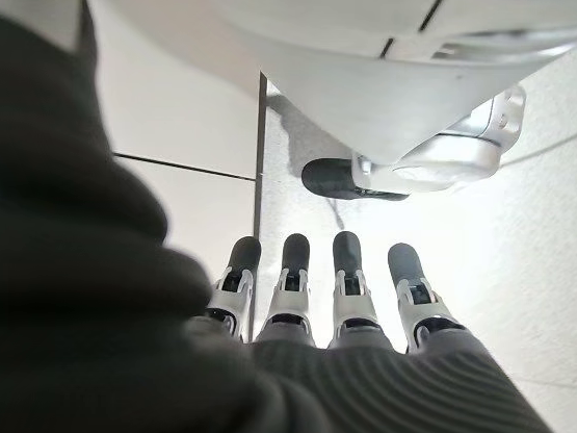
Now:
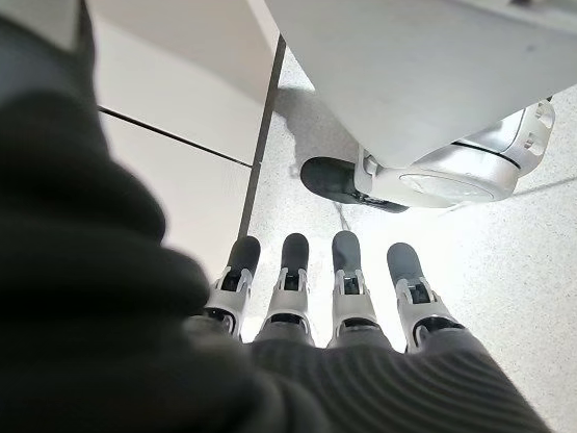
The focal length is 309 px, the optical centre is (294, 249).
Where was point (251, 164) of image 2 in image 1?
[254, 178]
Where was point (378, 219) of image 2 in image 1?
[382, 210]
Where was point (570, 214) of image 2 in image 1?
[569, 175]
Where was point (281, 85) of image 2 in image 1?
[270, 93]
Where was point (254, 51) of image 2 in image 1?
[239, 71]
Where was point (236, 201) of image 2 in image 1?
[244, 213]
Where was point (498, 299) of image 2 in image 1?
[511, 267]
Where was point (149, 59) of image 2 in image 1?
[150, 101]
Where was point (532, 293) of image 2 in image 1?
[544, 256]
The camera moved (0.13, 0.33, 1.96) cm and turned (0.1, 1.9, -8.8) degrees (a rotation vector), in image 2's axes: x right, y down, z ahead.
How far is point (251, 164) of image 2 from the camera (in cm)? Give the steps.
Same point in image 1: (254, 178)
Lens distortion: small
Without the rotation = (254, 178) rotated by (-0.1, -1.9, 8.8) degrees = (255, 172)
Parallax in y = 172 - 164 = 8 px, too small to triangulate
Depth ≈ 44.5 cm
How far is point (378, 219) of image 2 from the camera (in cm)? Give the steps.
Same point in image 1: (382, 210)
Lens distortion: small
Without the rotation = (382, 210) rotated by (-0.1, -1.9, 8.8) degrees = (376, 224)
Parallax in y = 224 - 219 = 5 px, too small to triangulate
Depth ≈ 49.6 cm
